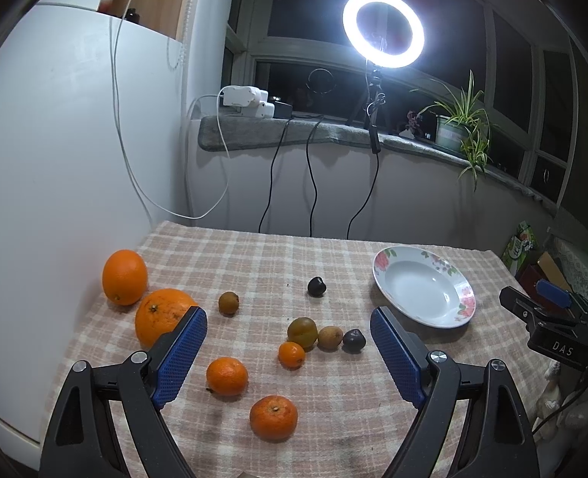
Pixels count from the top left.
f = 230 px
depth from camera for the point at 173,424 13 centimeters.
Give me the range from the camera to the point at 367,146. 51 centimeters.
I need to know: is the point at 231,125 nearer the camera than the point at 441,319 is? No.
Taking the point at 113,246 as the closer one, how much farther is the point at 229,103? 22 centimeters.
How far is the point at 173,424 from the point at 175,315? 10 centimeters.
